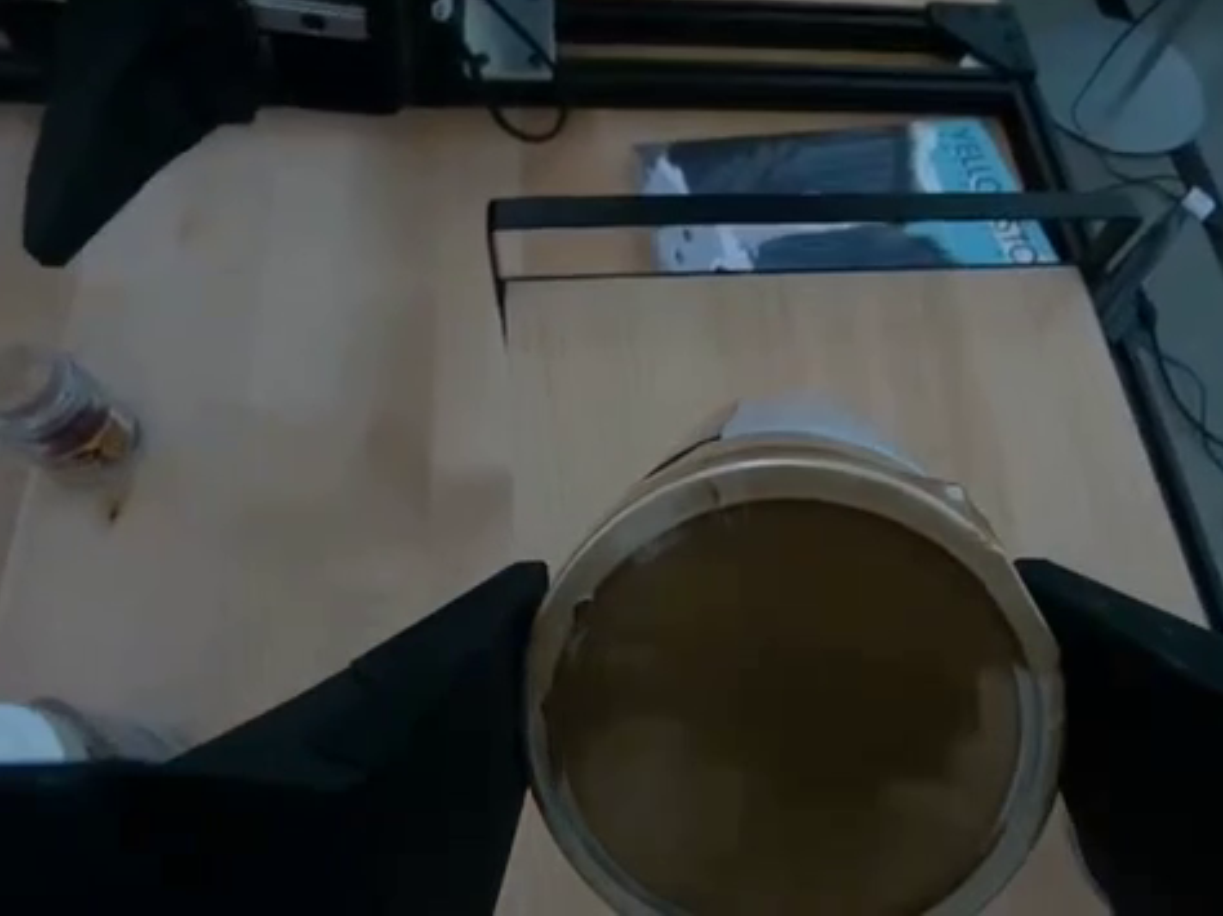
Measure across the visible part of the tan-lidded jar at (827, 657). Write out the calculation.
Actual size ~ 5.6 cm
Edge pixels: (530, 657), (1056, 657)
Size in pixels = 1056 - 530 = 526 px
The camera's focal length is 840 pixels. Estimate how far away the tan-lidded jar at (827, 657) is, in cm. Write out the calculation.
Depth = focal length * actual size / size in pixels = 840 * 5.6 / 526 = 8.9 cm
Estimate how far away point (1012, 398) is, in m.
0.27
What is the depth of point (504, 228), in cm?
23.2
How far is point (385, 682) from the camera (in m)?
0.07
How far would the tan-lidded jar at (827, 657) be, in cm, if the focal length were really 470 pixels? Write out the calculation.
Depth = focal length * actual size / size in pixels = 470 * 5.6 / 526 = 5.0 cm
